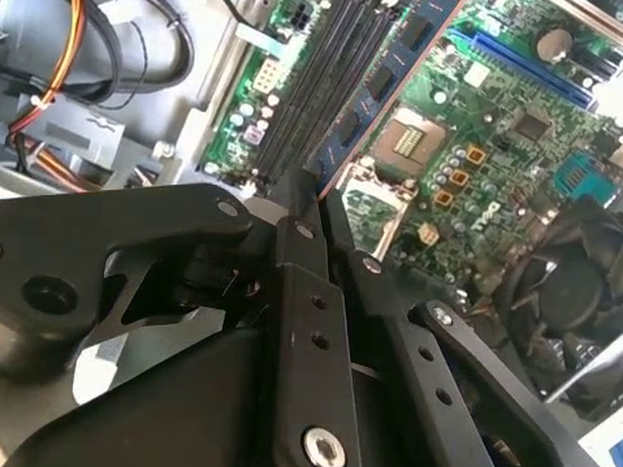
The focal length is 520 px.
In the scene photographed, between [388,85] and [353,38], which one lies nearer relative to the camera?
[388,85]

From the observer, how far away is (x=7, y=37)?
1.023 feet

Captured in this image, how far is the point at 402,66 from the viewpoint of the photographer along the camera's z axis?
14.4cm

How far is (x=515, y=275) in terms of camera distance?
1.133 ft

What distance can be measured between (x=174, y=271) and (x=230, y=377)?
3.2 centimetres

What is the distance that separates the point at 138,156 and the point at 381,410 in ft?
0.97

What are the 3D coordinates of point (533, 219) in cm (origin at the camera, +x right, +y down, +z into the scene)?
(16.3, -1.1, 38.4)

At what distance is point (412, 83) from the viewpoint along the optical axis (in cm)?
32.9

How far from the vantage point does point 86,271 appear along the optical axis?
0.241 feet

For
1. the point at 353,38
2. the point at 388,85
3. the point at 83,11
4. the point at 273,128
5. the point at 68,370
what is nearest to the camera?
the point at 68,370

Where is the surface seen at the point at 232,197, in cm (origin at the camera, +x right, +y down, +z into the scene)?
(-1.8, -0.8, 11.6)

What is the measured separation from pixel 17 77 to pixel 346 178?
213 millimetres

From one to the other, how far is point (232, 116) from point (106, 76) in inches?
3.52

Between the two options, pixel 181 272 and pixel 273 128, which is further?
pixel 273 128

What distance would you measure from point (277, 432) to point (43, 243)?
1.70 inches

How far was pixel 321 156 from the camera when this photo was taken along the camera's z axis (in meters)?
0.16

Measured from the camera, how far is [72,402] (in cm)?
6.7

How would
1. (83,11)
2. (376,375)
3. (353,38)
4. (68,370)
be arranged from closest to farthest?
(68,370) → (376,375) → (83,11) → (353,38)

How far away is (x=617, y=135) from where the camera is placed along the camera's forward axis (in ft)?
1.12

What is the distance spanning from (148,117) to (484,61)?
22.5 cm

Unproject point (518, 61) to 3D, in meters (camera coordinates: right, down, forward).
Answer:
(0.129, -0.107, 0.322)

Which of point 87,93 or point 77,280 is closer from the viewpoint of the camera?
point 77,280

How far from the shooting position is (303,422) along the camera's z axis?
6.6 centimetres
